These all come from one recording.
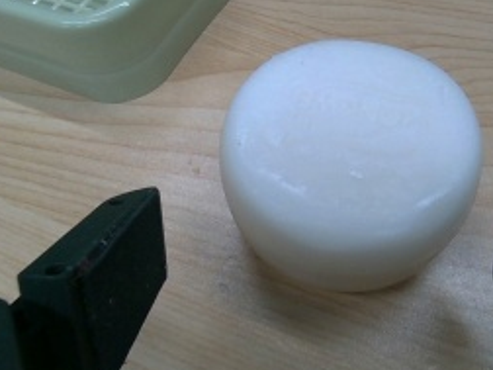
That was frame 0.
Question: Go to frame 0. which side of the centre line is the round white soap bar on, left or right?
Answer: right

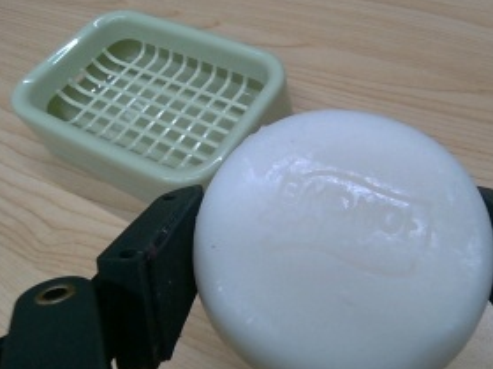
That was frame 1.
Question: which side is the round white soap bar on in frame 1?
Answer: right

